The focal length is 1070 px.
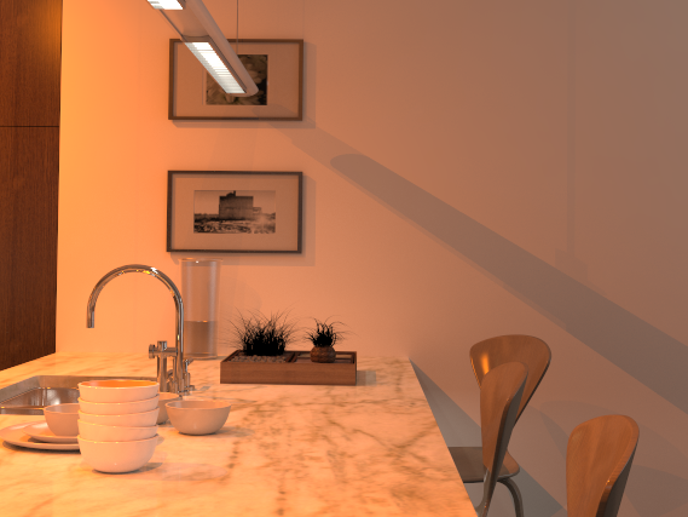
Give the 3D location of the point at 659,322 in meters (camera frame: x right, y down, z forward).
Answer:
(1.14, 0.23, 3.90)

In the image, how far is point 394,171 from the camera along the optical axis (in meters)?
3.91

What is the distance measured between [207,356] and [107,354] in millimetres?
418

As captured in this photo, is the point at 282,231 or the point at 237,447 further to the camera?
the point at 282,231

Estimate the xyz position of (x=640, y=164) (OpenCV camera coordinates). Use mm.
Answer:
(1073, -343, 3899)

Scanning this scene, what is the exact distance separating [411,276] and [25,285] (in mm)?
1432

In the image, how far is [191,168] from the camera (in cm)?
393

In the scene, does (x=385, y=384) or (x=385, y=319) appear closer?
(x=385, y=384)

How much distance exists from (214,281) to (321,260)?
43 centimetres

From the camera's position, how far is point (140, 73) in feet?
12.9

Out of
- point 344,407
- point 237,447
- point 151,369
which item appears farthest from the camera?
point 151,369

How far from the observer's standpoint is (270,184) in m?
3.91

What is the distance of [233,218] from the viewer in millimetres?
3909

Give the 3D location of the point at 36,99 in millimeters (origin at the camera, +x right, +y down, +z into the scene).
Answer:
(-1150, -593, 3971)

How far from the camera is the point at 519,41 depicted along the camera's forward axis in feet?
12.8

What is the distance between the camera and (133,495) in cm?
167

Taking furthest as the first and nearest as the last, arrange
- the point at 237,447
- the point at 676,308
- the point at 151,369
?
1. the point at 676,308
2. the point at 151,369
3. the point at 237,447

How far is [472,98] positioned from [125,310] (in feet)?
4.89

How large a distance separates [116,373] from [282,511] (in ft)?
5.89

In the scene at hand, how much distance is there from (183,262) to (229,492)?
6.77 ft

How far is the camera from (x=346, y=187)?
392 centimetres

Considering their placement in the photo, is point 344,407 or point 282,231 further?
point 282,231

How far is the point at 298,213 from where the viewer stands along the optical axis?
390 centimetres
